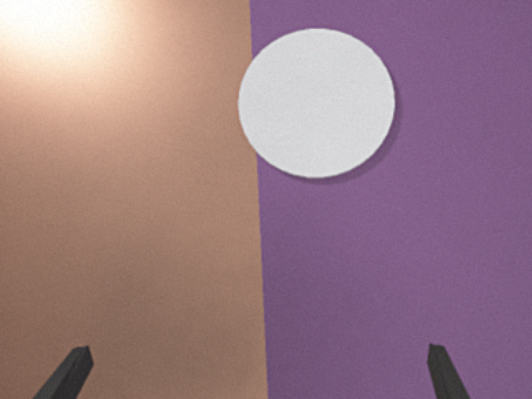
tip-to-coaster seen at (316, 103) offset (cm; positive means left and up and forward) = (-1.9, +3.0, +15.9)
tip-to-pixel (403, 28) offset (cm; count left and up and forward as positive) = (-7.2, +6.9, +19.1)
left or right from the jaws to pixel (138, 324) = left
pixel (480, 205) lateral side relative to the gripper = right
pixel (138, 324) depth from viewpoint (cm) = 26.1
